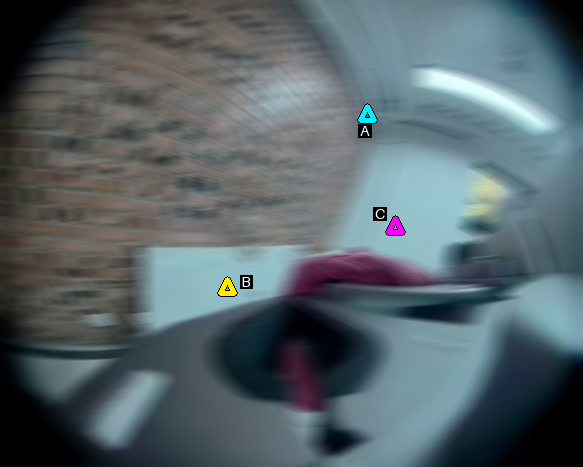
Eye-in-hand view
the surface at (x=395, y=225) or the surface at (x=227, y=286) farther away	surface at (x=395, y=225)
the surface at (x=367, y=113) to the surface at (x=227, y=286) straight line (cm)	210
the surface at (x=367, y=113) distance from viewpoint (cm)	118
